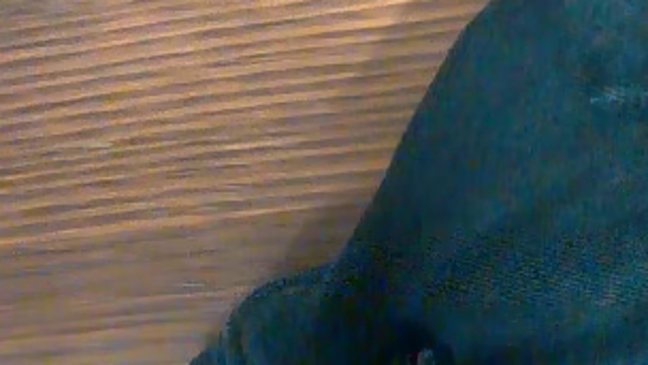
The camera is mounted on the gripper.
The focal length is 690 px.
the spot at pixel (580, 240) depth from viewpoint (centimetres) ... 10
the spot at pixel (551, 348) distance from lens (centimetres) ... 10
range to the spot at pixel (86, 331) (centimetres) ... 12
